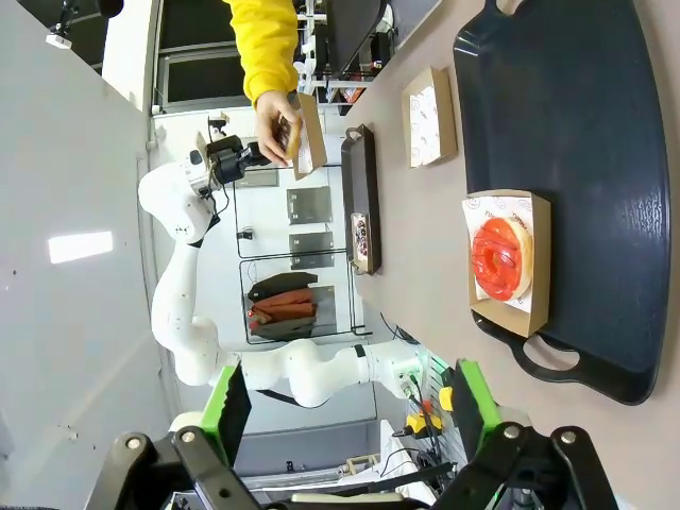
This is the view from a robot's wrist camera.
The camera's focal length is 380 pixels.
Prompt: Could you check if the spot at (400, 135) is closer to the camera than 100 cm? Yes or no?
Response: Yes.

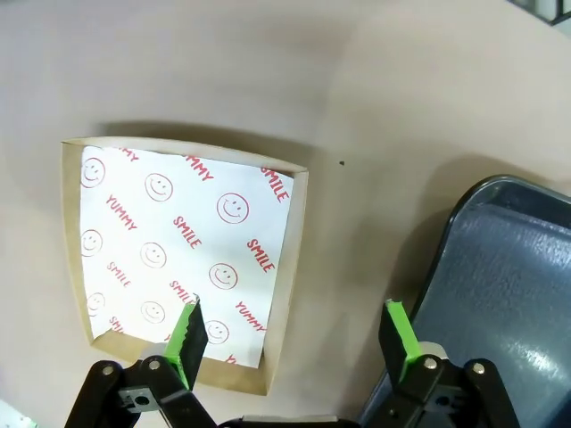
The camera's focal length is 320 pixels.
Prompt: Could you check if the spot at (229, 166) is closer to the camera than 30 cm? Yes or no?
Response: Yes.

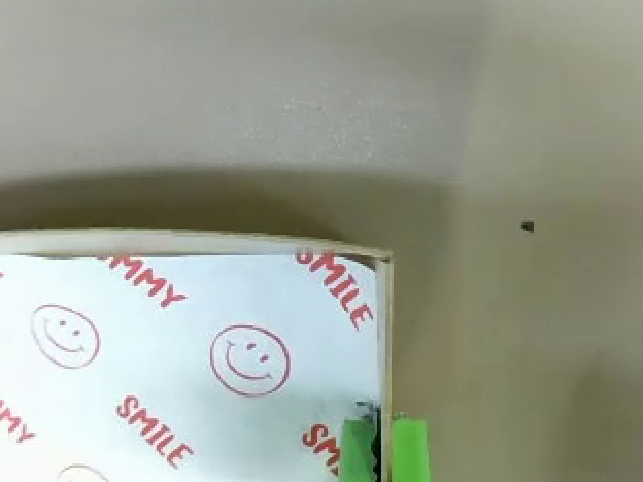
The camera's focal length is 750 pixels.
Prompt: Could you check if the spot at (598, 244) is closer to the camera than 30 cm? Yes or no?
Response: Yes.

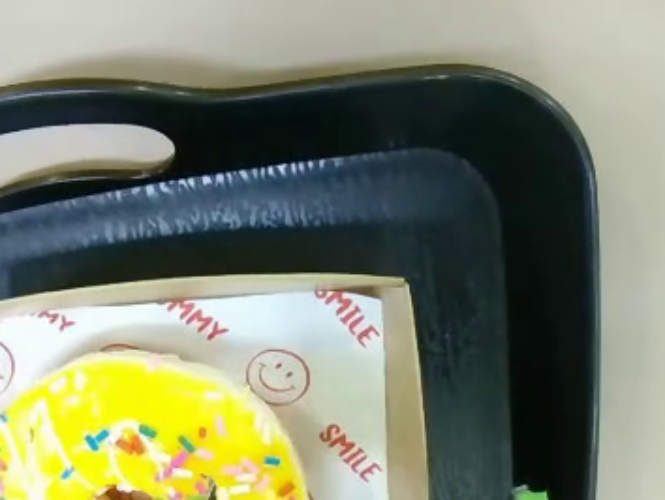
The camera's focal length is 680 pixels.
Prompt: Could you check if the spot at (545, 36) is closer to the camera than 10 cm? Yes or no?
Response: No.

